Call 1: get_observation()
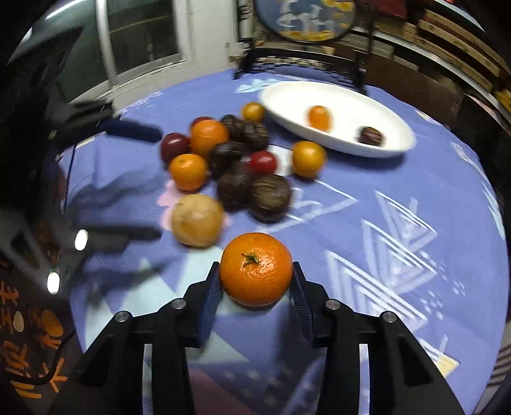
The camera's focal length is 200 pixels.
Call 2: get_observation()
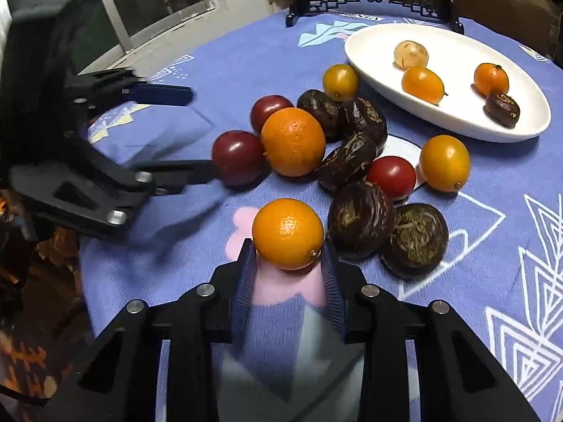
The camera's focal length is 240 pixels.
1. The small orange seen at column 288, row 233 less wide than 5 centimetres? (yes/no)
yes
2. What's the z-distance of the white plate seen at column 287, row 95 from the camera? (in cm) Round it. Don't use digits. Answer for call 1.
thirty-one centimetres
